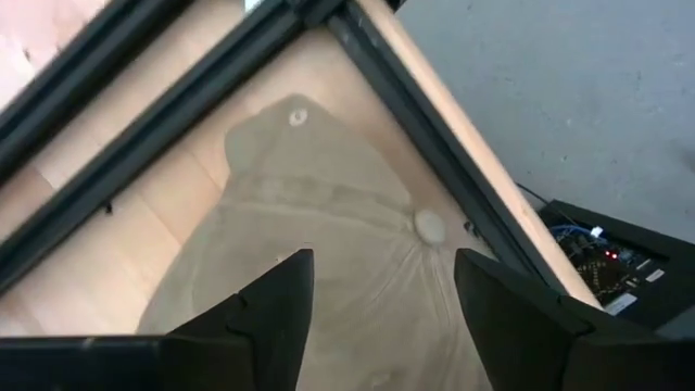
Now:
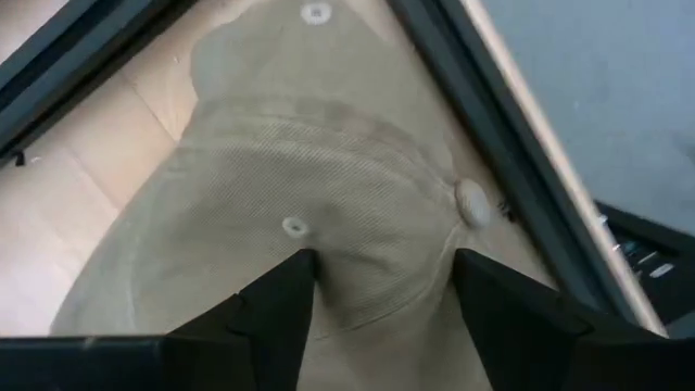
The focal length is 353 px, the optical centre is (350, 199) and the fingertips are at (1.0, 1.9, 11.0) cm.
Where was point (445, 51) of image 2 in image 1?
[411, 118]
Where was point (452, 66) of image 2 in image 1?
[417, 129]
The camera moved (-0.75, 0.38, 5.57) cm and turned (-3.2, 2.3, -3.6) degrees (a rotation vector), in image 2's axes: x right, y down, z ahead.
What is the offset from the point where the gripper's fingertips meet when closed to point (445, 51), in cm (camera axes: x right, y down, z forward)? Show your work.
In image 1: (411, 118)
Lens distortion: small
Corrected for the turn = (411, 118) rotated by (3.2, -2.3, 3.6) degrees = (403, 101)
Parallax in y = 101 - 51 = 50 px
Pixels from centre = 101 - 199 = -98 px
Depth = (focal length · move down - pixels from centre · move ahead) / parallax = (353 · 0.38 - (-98) · 5.57) / 50 = (134.14 - (-545.86)) / 50 = 680 / 50 = 13.6 cm
Right of the camera = (x - centre x) · depth / focal length = (445 - 350) · 13.6 / 353 = 3.7 cm
Down from the camera = (y - centre y) · depth / focal length = (51 - 199) · 13.6 / 353 = -5.7 cm
Offset = (right, down, depth) - fingertips = (3.7, -5.7, 13.6) - (1.0, 1.9, 11.0) = (2.7, -7.6, 2.6) cm
Between the fingers? no
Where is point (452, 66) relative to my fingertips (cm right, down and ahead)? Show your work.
In image 1: (417, 129)
Lens distortion: small
Corrected for the turn = (417, 129) rotated by (3.2, -2.3, 3.6) degrees = (408, 113)
Parallax in y = 113 - 66 = 47 px
Pixels from centre = 113 - 199 = -86 px
Depth = (focal length · move down - pixels from centre · move ahead) / parallax = (353 · 0.38 - (-86) · 5.57) / 47 = (134.14 - (-479.02)) / 47 = 613.16 / 47 = 13.0 cm
Right of the camera = (x - centre x) · depth / focal length = (452 - 350) · 13.0 / 353 = 3.8 cm
Down from the camera = (y - centre y) · depth / focal length = (66 - 199) · 13.0 / 353 = -4.9 cm
Offset = (right, down, depth) - fingertips = (3.8, -4.9, 13.0) - (1.0, 1.9, 11.0) = (2.8, -6.8, 2.0) cm
Between the fingers? no
